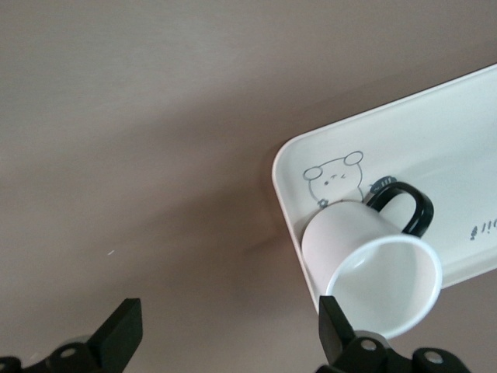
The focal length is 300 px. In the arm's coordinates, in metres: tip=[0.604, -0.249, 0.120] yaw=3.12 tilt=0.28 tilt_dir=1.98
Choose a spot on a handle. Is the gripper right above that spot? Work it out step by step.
Handle: pixel (416, 227)
Spot straight below the gripper: (223, 209)
Error right in the image: about 0.148 m
Error up in the image: about 0.006 m (measured in the arm's xy plane; from this camera angle, the point appears below the landing spot)
Image right, in the arm's axes = (cos(yaw), sin(yaw)) = (cos(3.12), sin(3.12)) = (-1.000, 0.022)
Image up, in the arm's axes = (-sin(yaw), cos(yaw)) = (-0.022, -1.000)
Move = error right * image right + error up * image up = 0.148 * (-1.000, 0.022) + 0.006 * (-0.022, -1.000) = (-0.148, -0.003) m
New position = tip + move = (0.604, -0.249) + (-0.148, -0.003) = (0.456, -0.252) m
Length of the move = sqrt((-0.148)^2 + (-0.003)^2) = 0.148 m
Lined up (within 0.02 m)? 0.148 >= 0.02, so no
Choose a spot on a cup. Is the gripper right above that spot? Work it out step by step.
Cup: pixel (382, 272)
Spot straight below the gripper: (223, 209)
Error right in the image: about 0.157 m
Error up in the image: about -0.069 m
Image right, in the arm's axes = (cos(yaw), sin(yaw)) = (cos(3.12), sin(3.12)) = (-1.000, 0.022)
Image up, in the arm's axes = (-sin(yaw), cos(yaw)) = (-0.022, -1.000)
Move = error right * image right + error up * image up = 0.157 * (-1.000, 0.022) + (-0.069) * (-0.022, -1.000) = (-0.155, 0.072) m
New position = tip + move = (0.604, -0.249) + (-0.155, 0.072) = (0.449, -0.177) m
Length of the move = sqrt((-0.155)^2 + 0.072^2) = 0.171 m
Lined up (within 0.02 m)? 0.171 >= 0.02, so no
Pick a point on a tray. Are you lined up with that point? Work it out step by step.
Tray: pixel (430, 140)
Spot straight below the gripper: (223, 209)
Error right in the image: about 0.204 m
Error up in the image: about 0.059 m
Image right, in the arm's axes = (cos(yaw), sin(yaw)) = (cos(3.12), sin(3.12)) = (-1.000, 0.022)
Image up, in the arm's axes = (-sin(yaw), cos(yaw)) = (-0.022, -1.000)
Move = error right * image right + error up * image up = 0.204 * (-1.000, 0.022) + 0.059 * (-0.022, -1.000) = (-0.205, -0.055) m
New position = tip + move = (0.604, -0.249) + (-0.205, -0.055) = (0.399, -0.304) m
Length of the move = sqrt((-0.205)^2 + (-0.055)^2) = 0.212 m
Lined up (within 0.02 m)? 0.212 >= 0.02, so no
